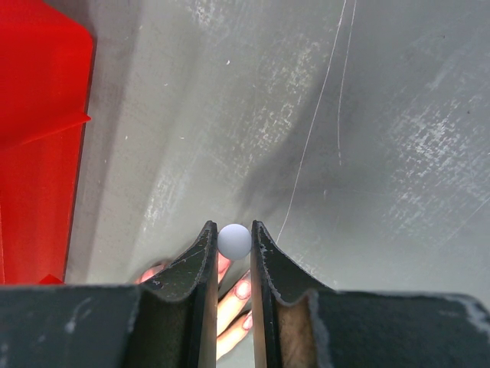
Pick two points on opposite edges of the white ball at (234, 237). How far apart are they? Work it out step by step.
True size ≈ 1.6 cm
Edges: (234, 224), (234, 260)
Apparent size = 260 - 224 = 36 px
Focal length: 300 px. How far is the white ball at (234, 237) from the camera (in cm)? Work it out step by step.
Depth = focal length × true size / apparent size = 300 × 1.6 / 36 = 13.3 cm
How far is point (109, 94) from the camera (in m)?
0.17
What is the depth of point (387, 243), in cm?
15.0
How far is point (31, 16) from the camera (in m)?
0.13
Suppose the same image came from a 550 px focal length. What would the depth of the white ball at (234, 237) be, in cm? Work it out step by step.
Depth = focal length × true size / apparent size = 550 × 1.6 / 36 = 24.4 cm
